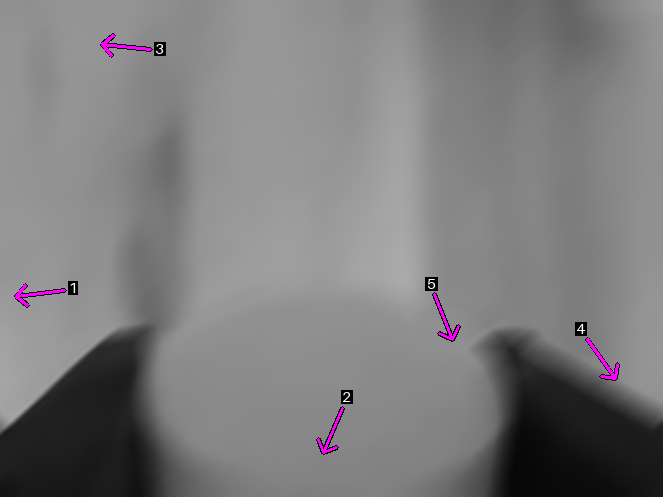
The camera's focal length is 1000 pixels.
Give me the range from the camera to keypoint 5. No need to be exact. The picture puts keypoint 5 at a depth of 4 in.
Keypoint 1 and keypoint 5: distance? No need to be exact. The distance separating keypoint 1 and keypoint 5 is roughly 5 in.
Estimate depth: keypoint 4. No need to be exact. From where the picture was taken, keypoint 4 is about 8 in away.
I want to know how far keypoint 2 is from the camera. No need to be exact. The distance from the camera to keypoint 2 is 3 in.
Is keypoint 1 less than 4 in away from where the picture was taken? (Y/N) N.
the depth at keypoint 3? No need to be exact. The distance from the camera to keypoint 3 is 7 in.
